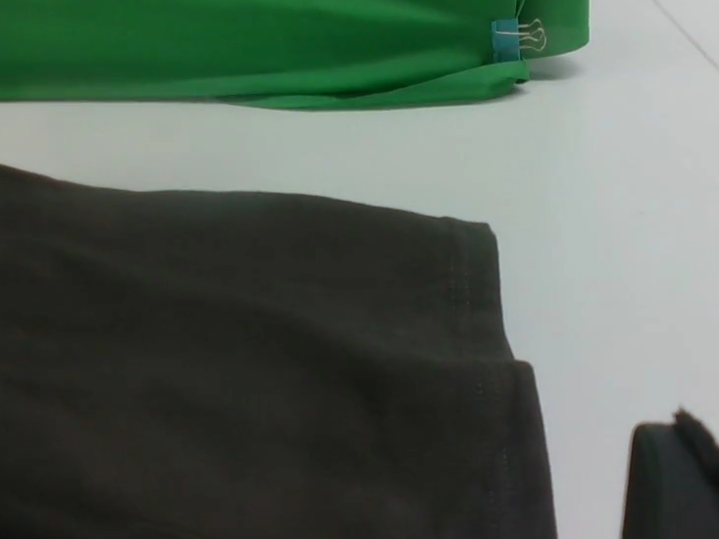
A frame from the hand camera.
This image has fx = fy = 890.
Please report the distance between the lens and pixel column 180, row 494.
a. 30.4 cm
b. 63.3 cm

a

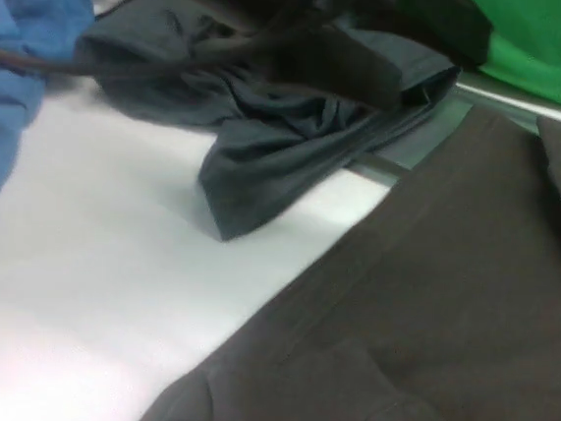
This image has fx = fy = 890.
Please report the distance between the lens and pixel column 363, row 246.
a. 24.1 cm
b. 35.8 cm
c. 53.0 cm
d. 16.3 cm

c

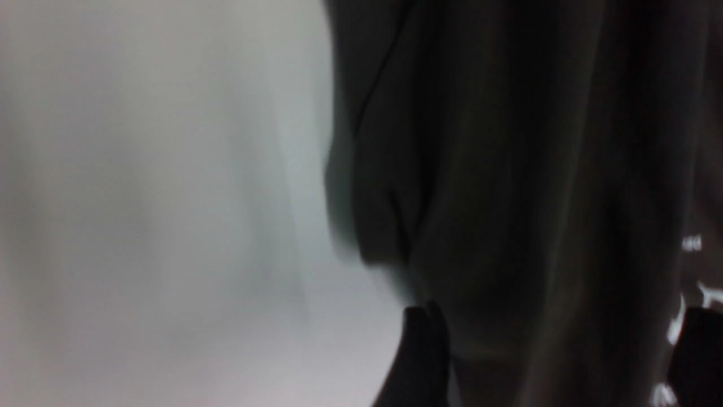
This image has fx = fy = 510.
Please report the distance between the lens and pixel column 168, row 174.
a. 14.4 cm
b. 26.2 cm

a

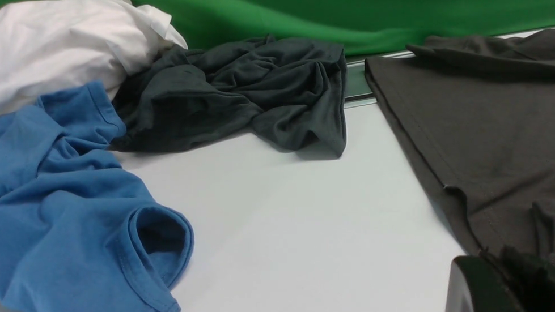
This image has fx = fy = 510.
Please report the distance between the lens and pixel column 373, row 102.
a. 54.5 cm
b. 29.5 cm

a

